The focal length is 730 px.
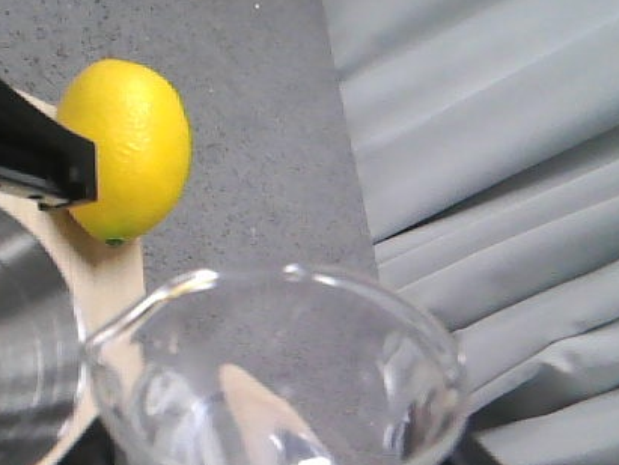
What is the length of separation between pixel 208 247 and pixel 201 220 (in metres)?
0.02

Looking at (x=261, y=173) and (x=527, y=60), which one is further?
(x=527, y=60)

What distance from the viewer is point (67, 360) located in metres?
0.12

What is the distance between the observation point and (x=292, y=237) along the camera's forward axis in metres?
0.58

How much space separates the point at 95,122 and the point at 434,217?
0.44 meters

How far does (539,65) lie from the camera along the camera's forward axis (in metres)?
0.66

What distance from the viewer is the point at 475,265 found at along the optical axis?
633 mm

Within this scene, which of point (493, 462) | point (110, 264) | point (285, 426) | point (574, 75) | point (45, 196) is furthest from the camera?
point (574, 75)

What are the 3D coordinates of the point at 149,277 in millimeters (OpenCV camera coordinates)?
(-90, 25, 411)

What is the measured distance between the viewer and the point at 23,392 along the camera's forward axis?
0.406ft

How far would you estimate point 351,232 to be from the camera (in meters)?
0.68

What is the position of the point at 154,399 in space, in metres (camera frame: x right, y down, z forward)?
(-0.024, 0.026, 0.111)

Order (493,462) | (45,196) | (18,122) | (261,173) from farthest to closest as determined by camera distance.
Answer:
(261,173), (45,196), (18,122), (493,462)

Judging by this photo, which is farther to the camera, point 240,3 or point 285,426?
point 240,3

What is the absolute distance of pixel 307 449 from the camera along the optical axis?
121 millimetres

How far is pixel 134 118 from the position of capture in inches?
12.86

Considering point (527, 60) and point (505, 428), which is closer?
point (505, 428)

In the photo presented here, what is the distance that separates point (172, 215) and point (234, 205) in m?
0.07

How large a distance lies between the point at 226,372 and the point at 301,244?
47.1 centimetres

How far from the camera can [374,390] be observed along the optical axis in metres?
0.11

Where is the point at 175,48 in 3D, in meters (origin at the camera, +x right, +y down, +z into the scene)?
(-0.097, -0.133, 0.539)

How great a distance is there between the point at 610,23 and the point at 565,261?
20.5 cm

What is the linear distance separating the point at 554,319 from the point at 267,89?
0.30m
